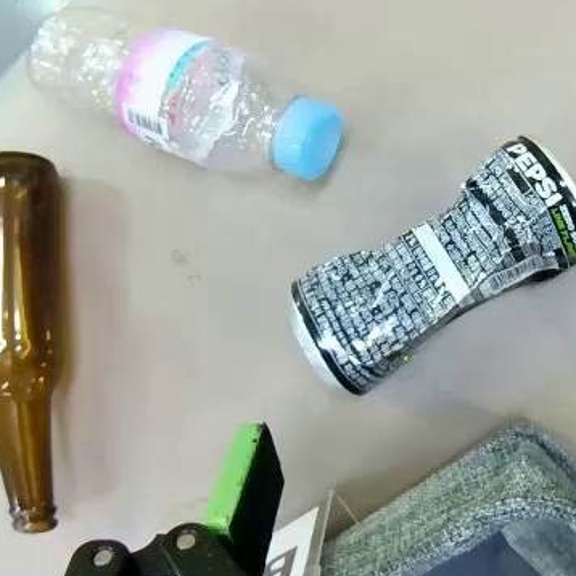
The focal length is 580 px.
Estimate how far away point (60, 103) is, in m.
0.293
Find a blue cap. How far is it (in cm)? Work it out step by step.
Pixel: (308, 139)
Endpoints: (289, 173), (323, 104)
Apparent size = sqrt((323 - 289)**2 + (173 - 104)**2) = 77 px
Physical size ~ 3.1 cm
Distance from the camera = focal length * physical size / apparent size = 580 * 3.1 / 77 = 23.4 cm
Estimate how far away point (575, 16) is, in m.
0.237
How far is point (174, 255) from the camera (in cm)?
26.8
